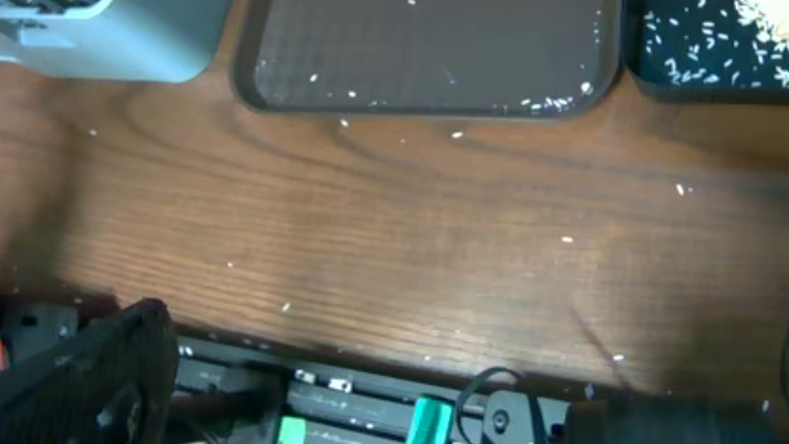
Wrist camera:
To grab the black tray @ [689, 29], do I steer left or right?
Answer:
Looks like right.
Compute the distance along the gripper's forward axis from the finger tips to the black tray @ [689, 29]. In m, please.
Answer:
That'd be 0.319 m.
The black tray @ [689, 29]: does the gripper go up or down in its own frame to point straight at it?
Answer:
Move down.
